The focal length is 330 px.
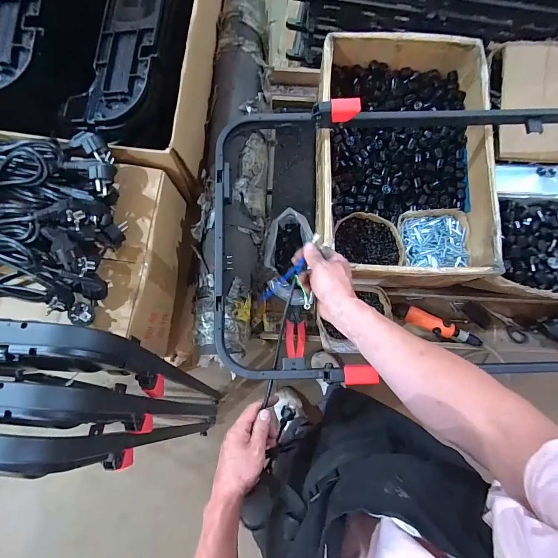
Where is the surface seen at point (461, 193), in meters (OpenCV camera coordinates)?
(0.421, -0.197, 0.757)

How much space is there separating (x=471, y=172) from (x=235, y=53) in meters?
0.58

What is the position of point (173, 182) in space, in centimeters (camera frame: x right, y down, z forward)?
(-20.0, -18.3, 62.1)

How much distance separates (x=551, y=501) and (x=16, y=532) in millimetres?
1872

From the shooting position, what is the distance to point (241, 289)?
620 mm

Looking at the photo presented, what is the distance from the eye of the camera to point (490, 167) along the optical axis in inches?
26.33

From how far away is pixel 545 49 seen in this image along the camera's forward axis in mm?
762

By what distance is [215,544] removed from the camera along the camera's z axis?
0.43 metres

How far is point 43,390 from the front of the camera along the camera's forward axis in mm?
425

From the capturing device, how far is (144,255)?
0.56m

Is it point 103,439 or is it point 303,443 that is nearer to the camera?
point 103,439

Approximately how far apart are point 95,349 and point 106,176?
26.4 cm

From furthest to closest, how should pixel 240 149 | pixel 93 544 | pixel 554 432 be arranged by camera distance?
pixel 93 544 > pixel 240 149 > pixel 554 432

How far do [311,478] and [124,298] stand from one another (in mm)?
415

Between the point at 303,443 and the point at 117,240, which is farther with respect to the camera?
the point at 303,443

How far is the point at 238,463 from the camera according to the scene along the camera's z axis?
0.49 metres

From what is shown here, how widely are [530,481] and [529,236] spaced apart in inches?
25.91

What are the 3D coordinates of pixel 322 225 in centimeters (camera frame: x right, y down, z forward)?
(8.7, -10.6, 64.7)

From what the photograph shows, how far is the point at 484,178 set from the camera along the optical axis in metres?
0.69

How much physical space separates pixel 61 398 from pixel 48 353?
0.06 m

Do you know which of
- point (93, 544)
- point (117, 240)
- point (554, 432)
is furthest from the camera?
point (93, 544)

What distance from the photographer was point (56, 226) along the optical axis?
0.48 metres

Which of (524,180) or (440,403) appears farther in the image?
(524,180)
